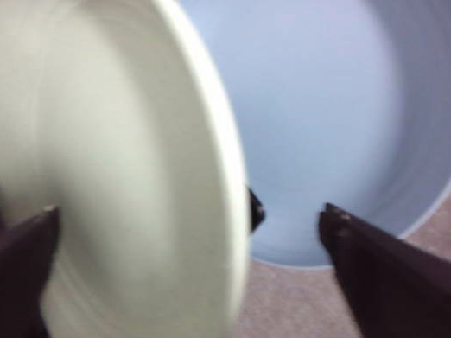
the green plate at (x=108, y=156) side-to-side offset: left 4 cm
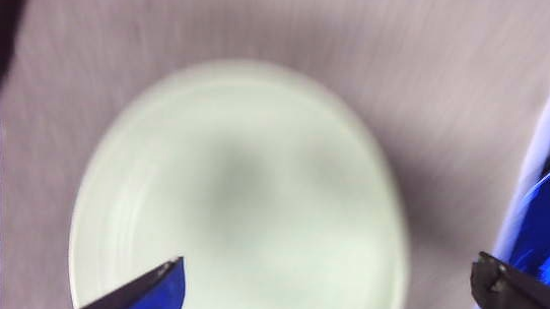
the green plate at (x=242, y=238) side-to-side offset: left 5 cm
